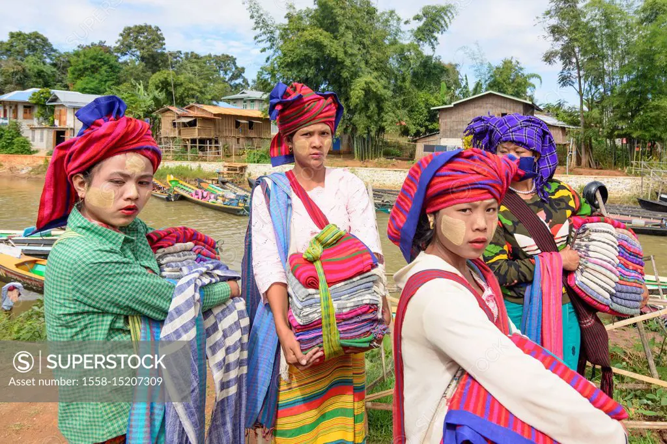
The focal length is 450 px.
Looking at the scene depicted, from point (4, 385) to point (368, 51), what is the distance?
2531cm

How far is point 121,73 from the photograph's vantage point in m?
42.4

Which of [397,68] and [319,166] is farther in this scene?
[397,68]

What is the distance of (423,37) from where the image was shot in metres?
27.5

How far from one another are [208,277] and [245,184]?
75.3ft

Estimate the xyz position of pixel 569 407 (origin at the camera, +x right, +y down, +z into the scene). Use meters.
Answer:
(0.57, 0.45, 1.10)

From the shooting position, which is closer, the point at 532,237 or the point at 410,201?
the point at 410,201

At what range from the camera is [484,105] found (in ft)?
80.5

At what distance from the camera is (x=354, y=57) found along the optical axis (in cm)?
2494

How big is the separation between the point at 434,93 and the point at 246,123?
1268 centimetres

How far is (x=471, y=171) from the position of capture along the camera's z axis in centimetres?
138

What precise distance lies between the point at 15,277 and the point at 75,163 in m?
8.38

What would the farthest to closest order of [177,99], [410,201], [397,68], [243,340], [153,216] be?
[177,99], [397,68], [153,216], [243,340], [410,201]

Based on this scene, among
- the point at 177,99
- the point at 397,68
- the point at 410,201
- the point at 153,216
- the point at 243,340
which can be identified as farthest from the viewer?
the point at 177,99

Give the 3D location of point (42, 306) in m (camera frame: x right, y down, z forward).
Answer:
(-4.14, 1.21, 6.47)

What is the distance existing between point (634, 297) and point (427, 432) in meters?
1.36

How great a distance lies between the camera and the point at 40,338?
4375 millimetres

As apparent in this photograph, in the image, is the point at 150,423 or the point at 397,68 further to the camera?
the point at 397,68

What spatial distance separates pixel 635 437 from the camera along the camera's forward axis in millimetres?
2529

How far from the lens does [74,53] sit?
4188cm

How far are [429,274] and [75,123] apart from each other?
36160 millimetres

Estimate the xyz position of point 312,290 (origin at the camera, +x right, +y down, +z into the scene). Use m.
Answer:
(-0.08, 0.25, 1.67)

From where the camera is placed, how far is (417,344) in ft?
4.28
